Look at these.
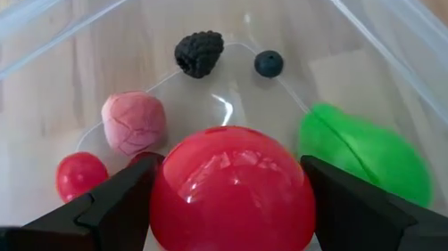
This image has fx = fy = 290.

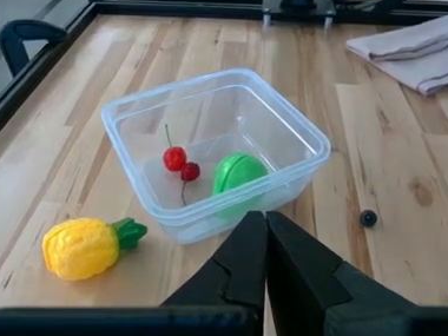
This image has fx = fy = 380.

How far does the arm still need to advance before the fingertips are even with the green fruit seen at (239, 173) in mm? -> 220 millimeters.
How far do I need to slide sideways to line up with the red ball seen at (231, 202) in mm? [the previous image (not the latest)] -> Left: 4 millimeters.
